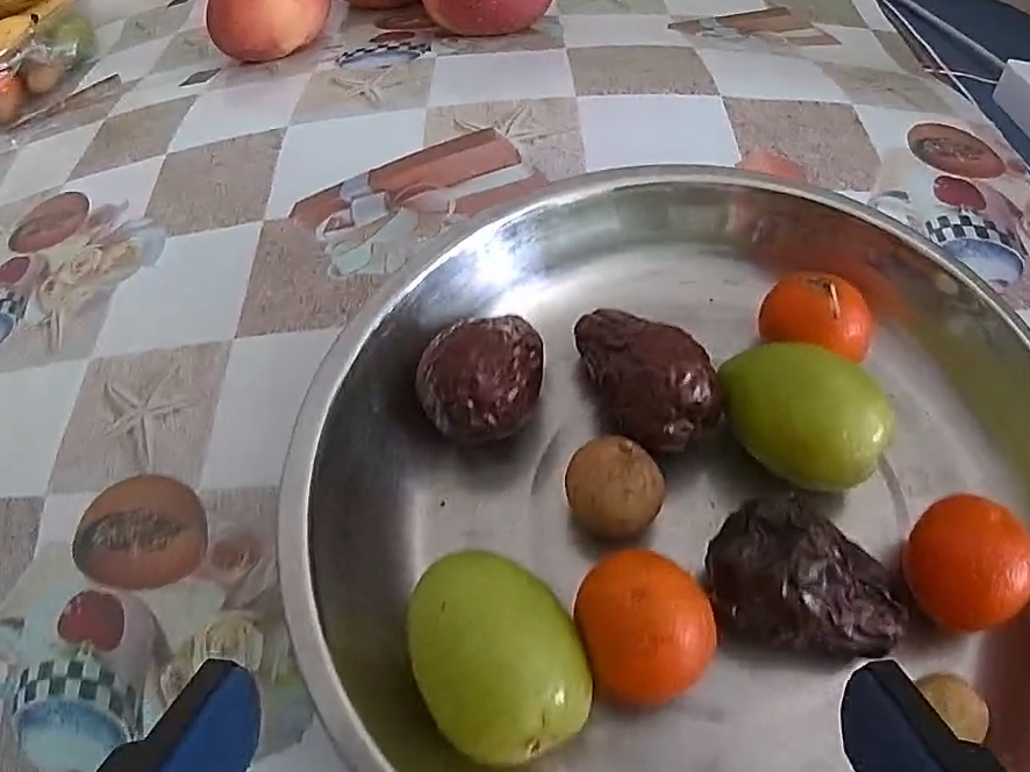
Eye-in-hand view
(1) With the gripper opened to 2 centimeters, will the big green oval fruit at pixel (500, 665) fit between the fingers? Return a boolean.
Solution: False
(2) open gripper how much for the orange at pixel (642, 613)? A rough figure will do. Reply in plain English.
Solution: Probably around 3 centimeters.
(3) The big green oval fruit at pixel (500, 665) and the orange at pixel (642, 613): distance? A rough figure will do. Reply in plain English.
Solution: It's about 3 centimeters.
